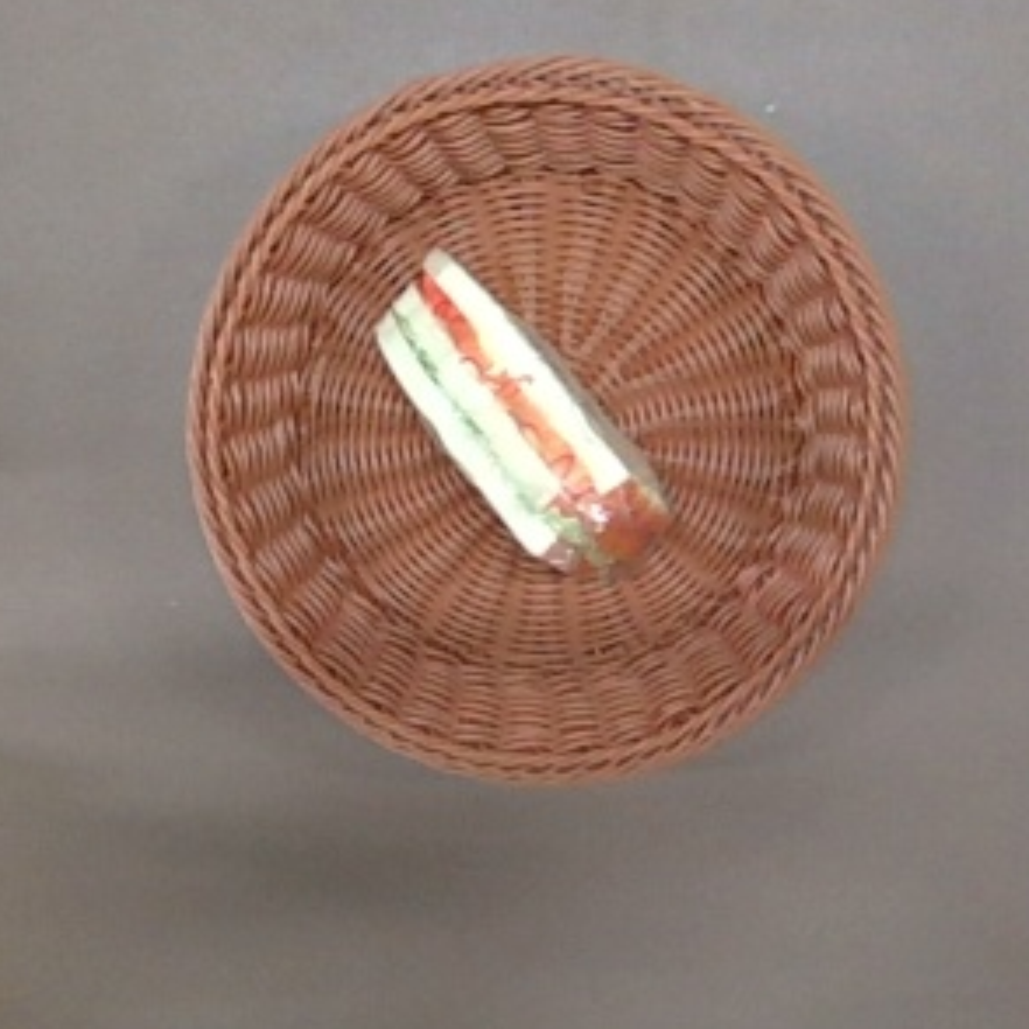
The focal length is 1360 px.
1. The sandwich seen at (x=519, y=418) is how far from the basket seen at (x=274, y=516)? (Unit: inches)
Around 5.5 in
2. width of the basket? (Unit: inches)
Around 11.4 in
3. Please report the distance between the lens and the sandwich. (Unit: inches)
Around 19.9 in
